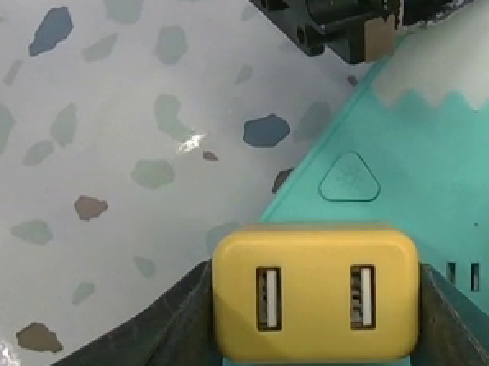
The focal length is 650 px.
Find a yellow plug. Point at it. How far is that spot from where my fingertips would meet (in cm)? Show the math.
Where the fingertips would meet: at (317, 279), depth ~ 14.9 cm
Yellow plug: at (314, 296), depth ~ 12.9 cm
Ahead = object depth - fingertip depth = 12.9 - 14.9 = -2.0 cm
Right of the fingertips ~ 0.0 cm
Down from the fingertips ~ 0.1 cm
Straight-line distance = sqrt(ahead**2 + right**2 + down**2) = sqrt((-2.0)**2 + 0.0**2 + 0.1**2) = 2.0 cm
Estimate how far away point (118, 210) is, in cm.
21.3
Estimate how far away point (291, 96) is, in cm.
22.3
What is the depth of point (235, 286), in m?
0.130
